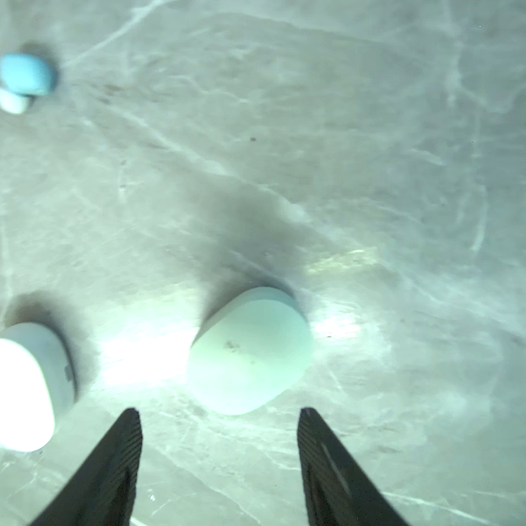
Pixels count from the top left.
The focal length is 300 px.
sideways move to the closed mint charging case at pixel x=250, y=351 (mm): 14 right
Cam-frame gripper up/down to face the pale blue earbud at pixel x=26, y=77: up
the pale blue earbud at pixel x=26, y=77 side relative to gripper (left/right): left
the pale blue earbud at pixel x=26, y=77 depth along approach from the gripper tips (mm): 84
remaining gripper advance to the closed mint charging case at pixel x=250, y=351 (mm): 31
